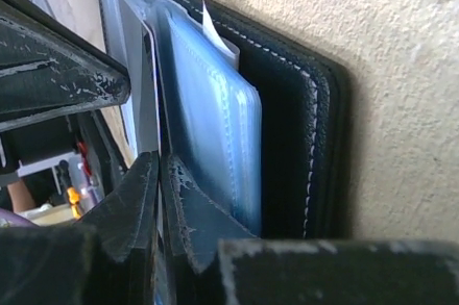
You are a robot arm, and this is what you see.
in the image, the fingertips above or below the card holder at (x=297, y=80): below
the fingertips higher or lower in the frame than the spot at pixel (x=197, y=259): higher
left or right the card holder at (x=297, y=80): right
